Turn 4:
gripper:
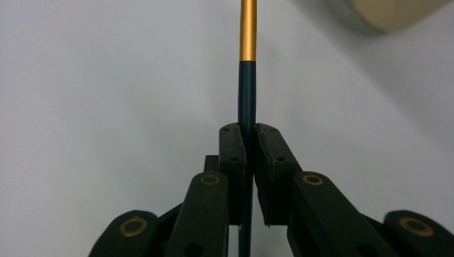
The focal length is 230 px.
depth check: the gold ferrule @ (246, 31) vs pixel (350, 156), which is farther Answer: pixel (350, 156)
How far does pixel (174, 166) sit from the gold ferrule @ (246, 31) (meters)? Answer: 0.084
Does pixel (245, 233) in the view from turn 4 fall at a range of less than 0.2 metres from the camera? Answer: Yes.
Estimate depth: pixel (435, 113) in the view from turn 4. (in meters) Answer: 0.130
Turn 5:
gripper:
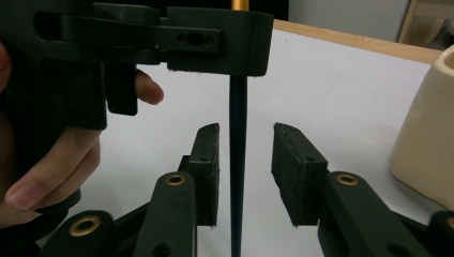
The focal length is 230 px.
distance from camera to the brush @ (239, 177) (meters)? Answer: 0.097
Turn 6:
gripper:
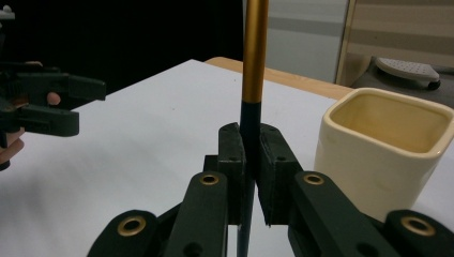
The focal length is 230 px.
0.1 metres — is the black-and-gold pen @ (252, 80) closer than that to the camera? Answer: Yes.
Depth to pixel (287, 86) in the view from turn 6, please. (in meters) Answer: 0.470
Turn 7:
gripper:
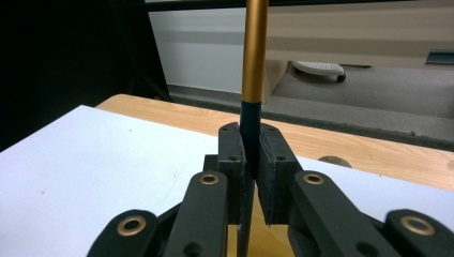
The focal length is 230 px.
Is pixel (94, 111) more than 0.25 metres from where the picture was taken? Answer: Yes.
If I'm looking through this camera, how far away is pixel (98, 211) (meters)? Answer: 0.291
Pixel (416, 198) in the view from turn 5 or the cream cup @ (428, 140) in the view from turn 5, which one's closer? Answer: cream cup @ (428, 140) in the view from turn 5
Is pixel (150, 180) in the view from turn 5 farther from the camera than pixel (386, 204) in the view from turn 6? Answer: Yes.
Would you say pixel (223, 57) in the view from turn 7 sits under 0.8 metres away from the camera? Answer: No.
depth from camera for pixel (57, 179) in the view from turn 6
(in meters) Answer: 0.321
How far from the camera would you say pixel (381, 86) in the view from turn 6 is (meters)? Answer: 1.556
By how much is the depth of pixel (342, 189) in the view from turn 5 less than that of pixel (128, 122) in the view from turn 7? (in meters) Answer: 0.388
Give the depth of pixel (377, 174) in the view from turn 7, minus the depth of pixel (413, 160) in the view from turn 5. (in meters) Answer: 0.121
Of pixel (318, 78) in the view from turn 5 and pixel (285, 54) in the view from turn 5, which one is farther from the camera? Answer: pixel (285, 54) in the view from turn 5
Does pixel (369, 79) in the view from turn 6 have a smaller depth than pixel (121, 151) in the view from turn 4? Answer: No.
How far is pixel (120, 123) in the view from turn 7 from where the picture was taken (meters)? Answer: 0.452
